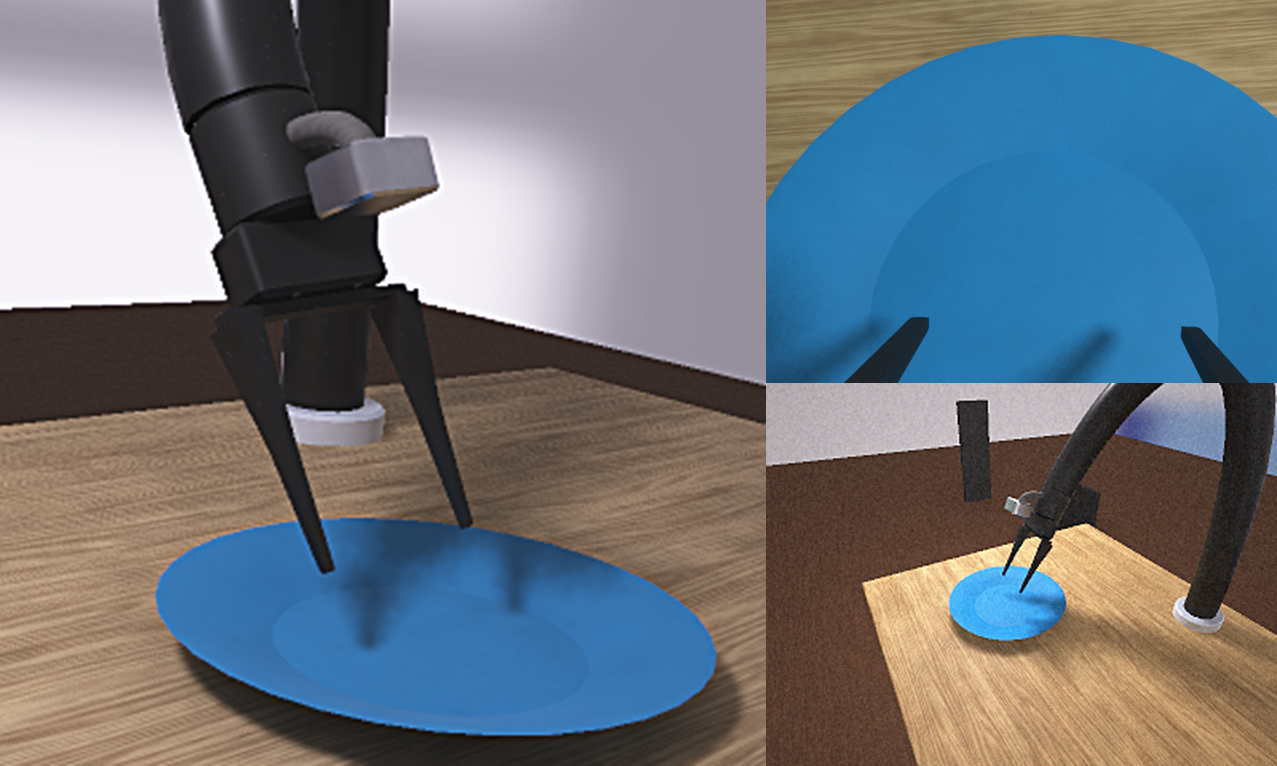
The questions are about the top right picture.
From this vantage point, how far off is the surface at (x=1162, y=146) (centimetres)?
19.3 centimetres.
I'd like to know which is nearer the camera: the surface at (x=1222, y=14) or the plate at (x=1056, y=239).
The plate at (x=1056, y=239).
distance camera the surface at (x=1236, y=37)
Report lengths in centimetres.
22.0 centimetres.
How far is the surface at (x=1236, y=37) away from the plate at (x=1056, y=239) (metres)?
0.134 metres.
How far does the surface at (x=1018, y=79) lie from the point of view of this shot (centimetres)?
21.1 centimetres.
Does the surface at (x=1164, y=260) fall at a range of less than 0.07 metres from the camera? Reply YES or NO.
NO.
